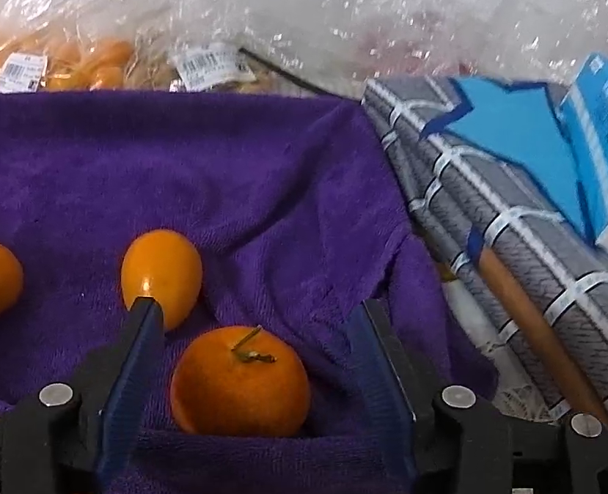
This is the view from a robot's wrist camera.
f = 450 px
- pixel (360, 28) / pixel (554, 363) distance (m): 0.291
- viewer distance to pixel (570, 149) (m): 0.263
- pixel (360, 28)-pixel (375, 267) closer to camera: pixel (375, 267)
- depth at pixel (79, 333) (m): 0.163
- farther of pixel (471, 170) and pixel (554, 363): pixel (471, 170)
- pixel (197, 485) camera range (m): 0.114
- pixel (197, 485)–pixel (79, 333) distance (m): 0.084
